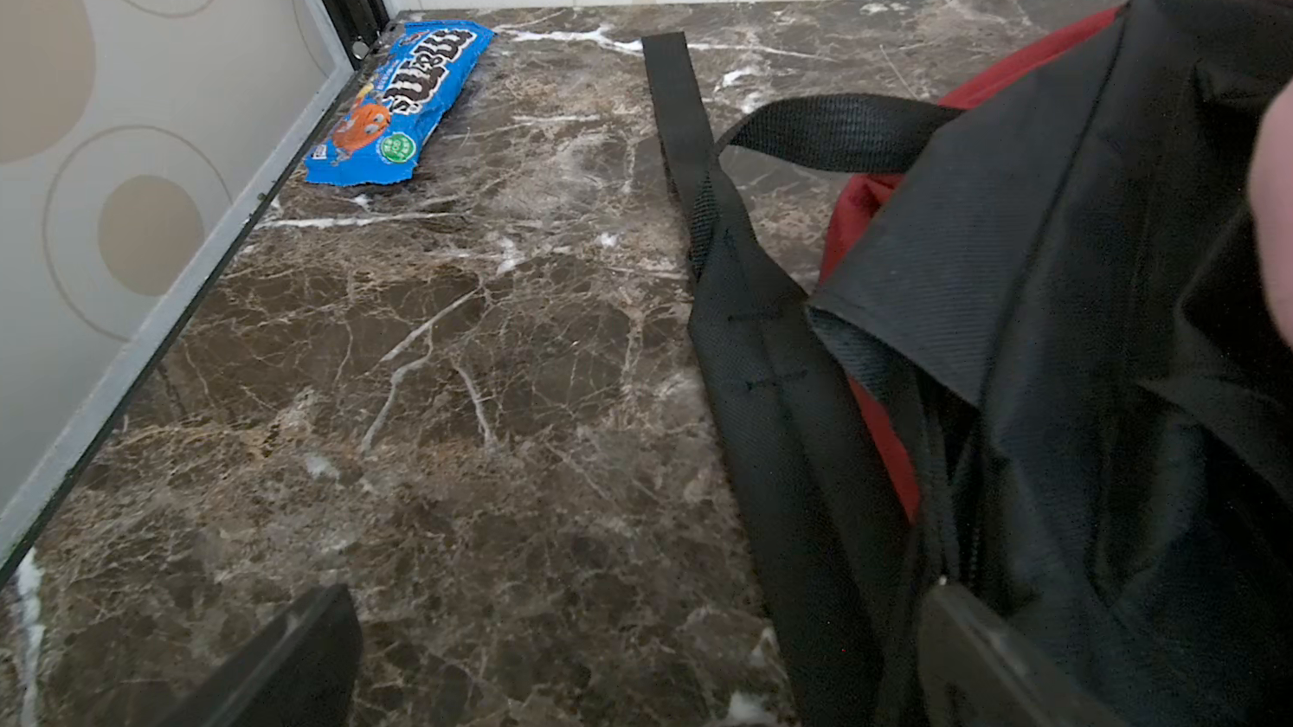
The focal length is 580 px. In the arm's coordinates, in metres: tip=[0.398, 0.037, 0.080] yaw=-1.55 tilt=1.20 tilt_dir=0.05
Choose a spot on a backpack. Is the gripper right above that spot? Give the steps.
Backpack: at (1029, 427)
Spot straight below the gripper: (657, 694)
Gap right in the picture ≈ 0.085 m
Gap up in the picture ≈ 0.035 m
Picture right, in the arm's axes = (cos(yaw), sin(yaw)) = (cos(-1.55), sin(-1.55)) = (0.021, -1.000)
Picture up, in the arm's axes = (-sin(yaw), cos(yaw)) = (1.000, 0.021)
Move = gap right × picture right + gap up × picture up = 0.085 × (0.021, -1.000) + 0.035 × (1.000, 0.021) = (0.037, -0.084) m
New position = tip + move = (0.398, 0.037) + (0.037, -0.084) = (0.435, -0.047) m
Length of the move = √(0.037² + (-0.084)²) = 0.092 m
Lined up (within 0.02 m)? 0.092 ≥ 0.02, so no
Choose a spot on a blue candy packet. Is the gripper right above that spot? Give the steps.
Blue candy packet: at (371, 149)
Spot straight below the gripper: (657, 694)
Gap right in the picture ≈ -0.132 m
Gap up in the picture ≈ 0.207 m
Picture right, in the arm's axes = (cos(yaw), sin(yaw)) = (cos(-1.55), sin(-1.55)) = (0.021, -1.000)
Picture up, in the arm's axes = (-sin(yaw), cos(yaw)) = (1.000, 0.021)
Move = gap right × picture right + gap up × picture up = -0.132 × (0.021, -1.000) + 0.207 × (1.000, 0.021) = (0.204, 0.136) m
New position = tip + move = (0.398, 0.037) + (0.204, 0.136) = (0.602, 0.173) m
Length of the move = √(0.204² + 0.136²) = 0.245 m
Lined up (within 0.02 m)? 0.245 ≥ 0.02, so no
